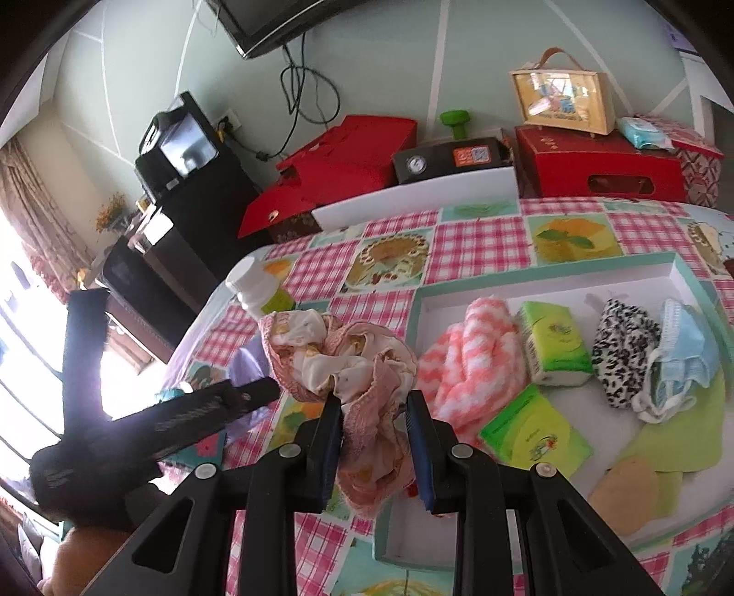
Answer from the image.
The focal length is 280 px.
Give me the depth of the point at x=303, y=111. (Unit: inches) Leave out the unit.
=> 24.8
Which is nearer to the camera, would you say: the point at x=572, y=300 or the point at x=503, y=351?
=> point at x=503, y=351
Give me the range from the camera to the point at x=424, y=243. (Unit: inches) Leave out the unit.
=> 14.2
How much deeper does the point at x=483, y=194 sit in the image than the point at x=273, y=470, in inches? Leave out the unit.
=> 13.1
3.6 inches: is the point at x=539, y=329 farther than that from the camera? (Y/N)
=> Y.
